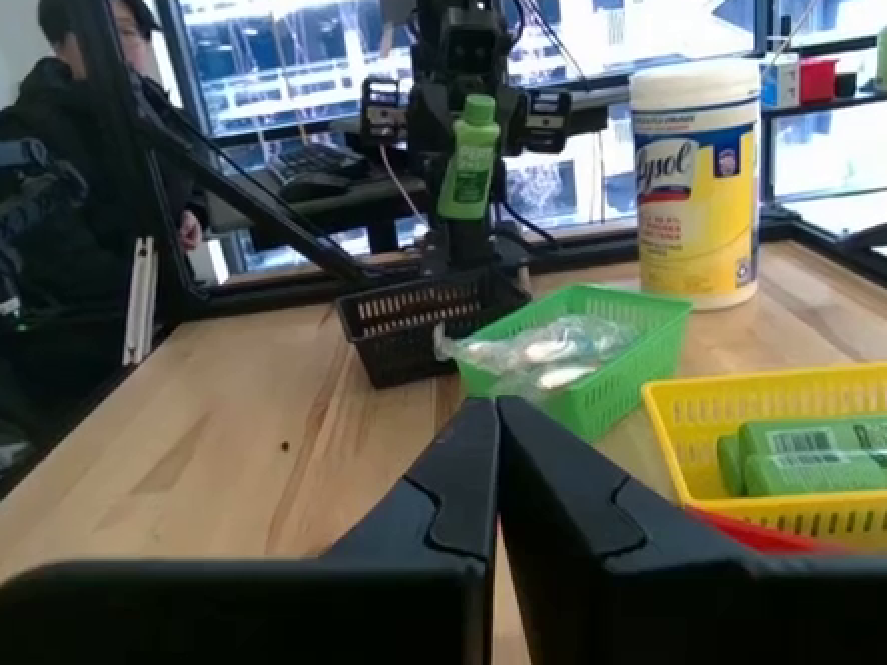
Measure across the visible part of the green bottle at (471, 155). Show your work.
Actual size ≈ 9.9 cm
Edges: (460, 219), (483, 97)
Size in pixels = √((483 - 460)² + (219 - 97)²) = 124 px
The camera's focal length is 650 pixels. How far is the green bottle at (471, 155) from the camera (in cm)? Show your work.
Distance = focal length × actual size / size in pixels = 650 × 9.9 / 124 = 51.9 cm
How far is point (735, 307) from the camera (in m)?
0.61
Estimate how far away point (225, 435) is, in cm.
52.1
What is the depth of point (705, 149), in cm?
55.0
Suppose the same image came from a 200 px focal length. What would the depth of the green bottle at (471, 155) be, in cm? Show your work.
Distance = focal length × actual size / size in pixels = 200 × 9.9 / 124 = 16.0 cm
